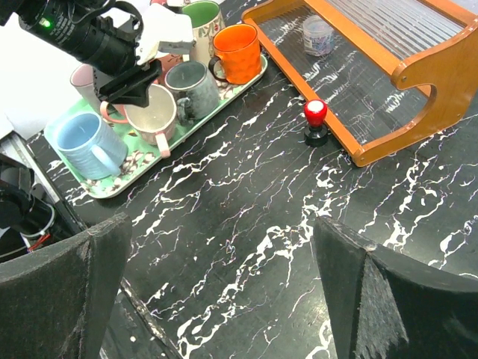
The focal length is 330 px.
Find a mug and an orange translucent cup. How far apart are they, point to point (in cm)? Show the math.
Mug: at (190, 82), depth ≈ 58.9 cm
Orange translucent cup: at (236, 43), depth ≈ 63.9 cm
Gap across the image ≈ 12.6 cm
Depth gap = 63.9 - 58.9 = 5.0 cm
Straight-line distance = √(gap across the image² + depth gap²) = √(12.6² + 5.0²) = 13.6 cm
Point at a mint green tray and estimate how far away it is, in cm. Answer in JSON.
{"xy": [143, 155], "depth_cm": 61.7}
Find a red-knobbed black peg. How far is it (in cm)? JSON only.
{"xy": [315, 108], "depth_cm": 49.4}
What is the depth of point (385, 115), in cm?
55.2
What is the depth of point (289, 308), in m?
0.417
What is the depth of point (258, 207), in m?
0.507
